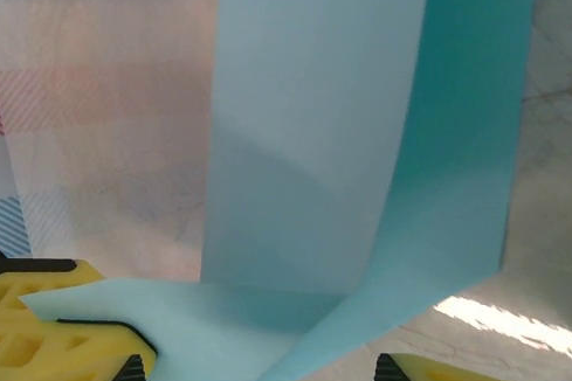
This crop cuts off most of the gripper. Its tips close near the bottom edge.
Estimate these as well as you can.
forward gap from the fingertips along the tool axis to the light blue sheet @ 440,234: 3 centimeters.
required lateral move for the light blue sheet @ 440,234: Right.
